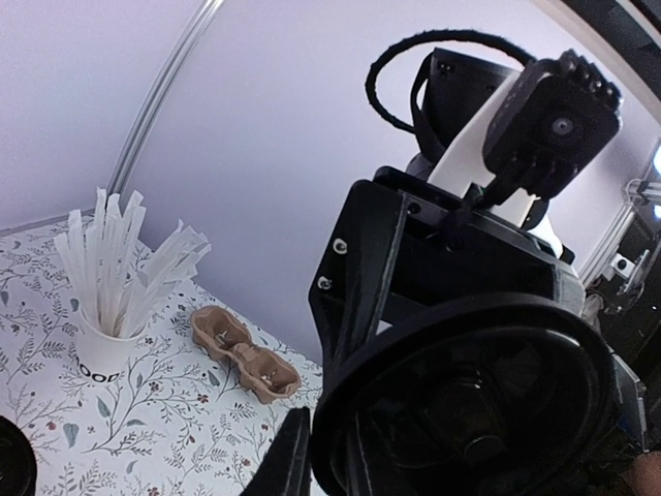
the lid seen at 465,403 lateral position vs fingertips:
Right: 4 centimetres.
